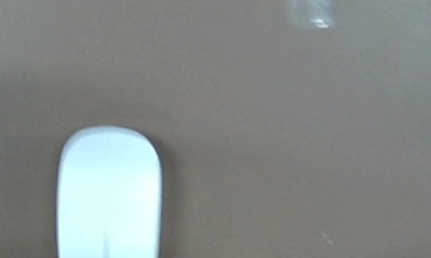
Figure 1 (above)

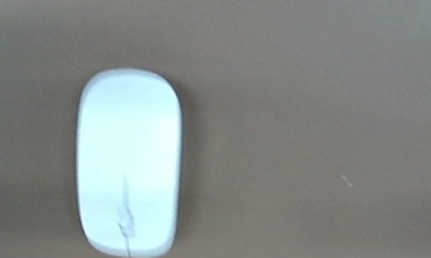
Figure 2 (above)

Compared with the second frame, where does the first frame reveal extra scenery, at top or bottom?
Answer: Top
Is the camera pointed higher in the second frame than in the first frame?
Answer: No
